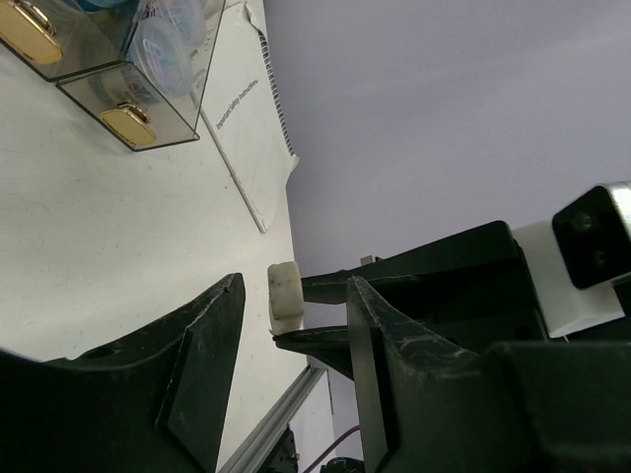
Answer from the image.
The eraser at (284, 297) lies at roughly 17 centimetres from the camera.
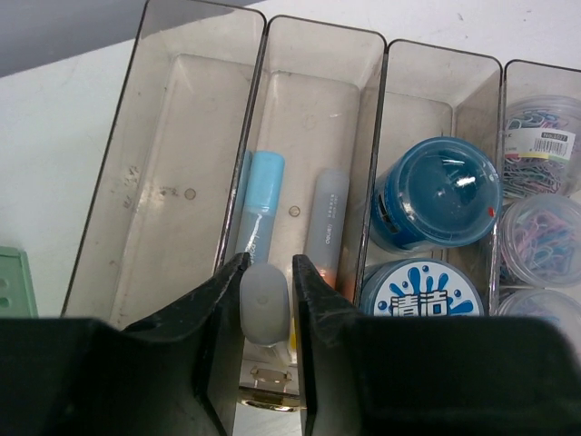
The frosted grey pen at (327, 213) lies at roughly 25 centimetres from the camera.
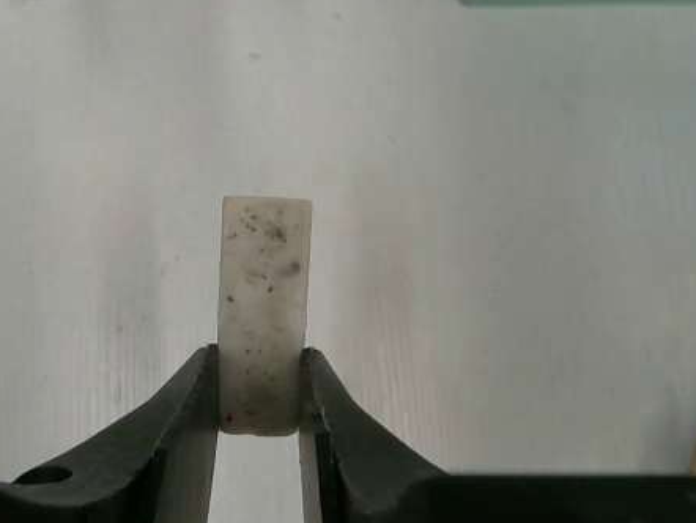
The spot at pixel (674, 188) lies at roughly 30 centimetres from the camera.
